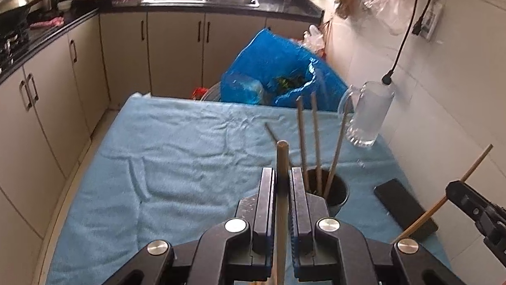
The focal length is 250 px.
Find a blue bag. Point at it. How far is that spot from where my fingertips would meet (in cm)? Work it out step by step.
Where the fingertips would meet: pixel (282, 175), depth ≈ 13.1 cm
Blue bag: pixel (269, 57), depth ≈ 89.6 cm
Forward = object depth - fingertip depth = 89.6 - 13.1 = 76.5 cm
Right of the fingertips ≈ -4.6 cm
Down from the fingertips ≈ -22.0 cm
Distance = √(forward² + right² + down²) = √(76.5² + (-4.6)² + (-22.0)²) = 79.7 cm
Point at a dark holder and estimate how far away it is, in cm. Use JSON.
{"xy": [338, 195], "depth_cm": 37.9}
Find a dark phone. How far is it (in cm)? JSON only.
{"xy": [393, 195], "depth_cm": 48.4}
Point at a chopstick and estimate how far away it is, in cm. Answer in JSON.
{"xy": [436, 207], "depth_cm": 19.2}
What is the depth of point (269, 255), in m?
0.07
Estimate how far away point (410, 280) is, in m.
0.05
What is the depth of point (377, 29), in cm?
89.3
